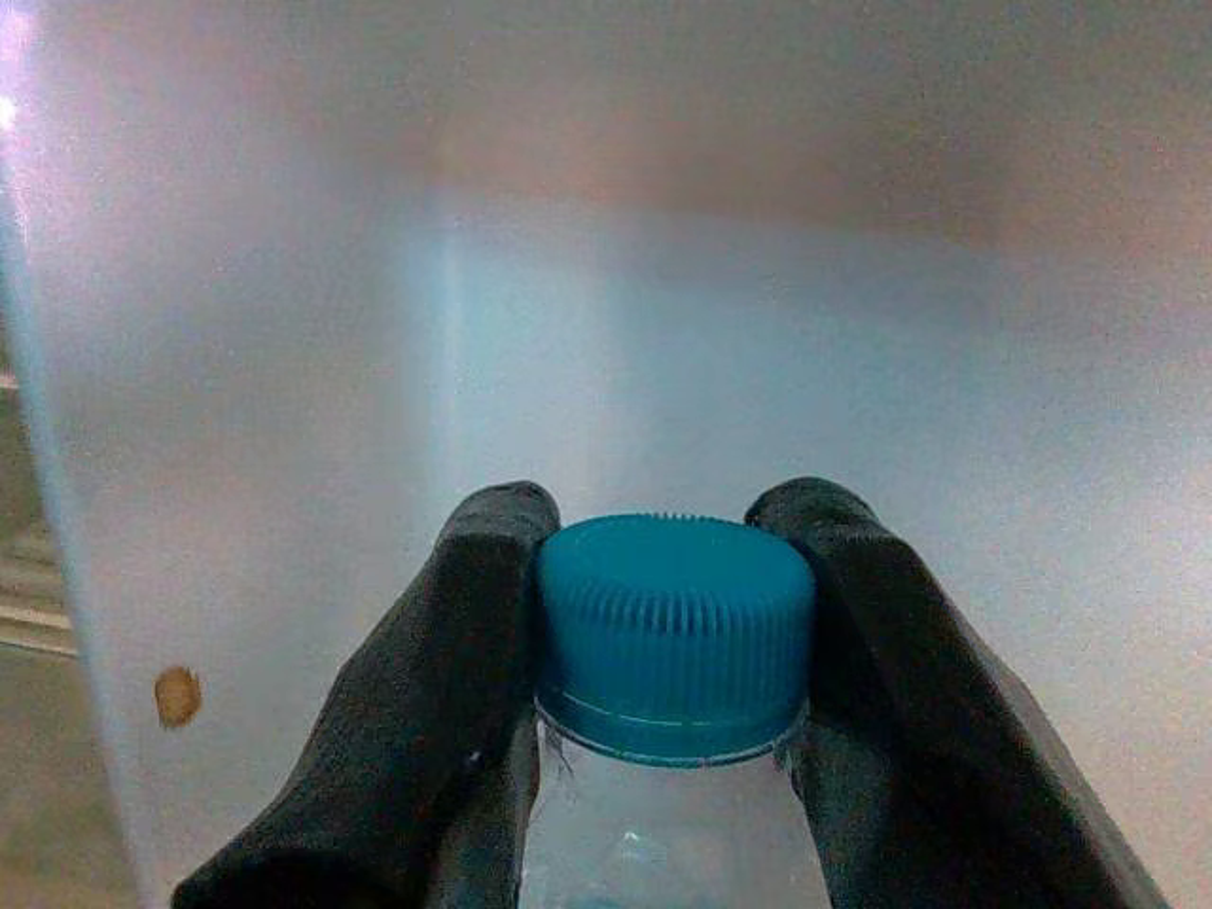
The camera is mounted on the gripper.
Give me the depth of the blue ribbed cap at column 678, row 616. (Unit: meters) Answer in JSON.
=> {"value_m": 0.068}
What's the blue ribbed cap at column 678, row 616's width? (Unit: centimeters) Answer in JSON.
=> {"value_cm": 2.5}
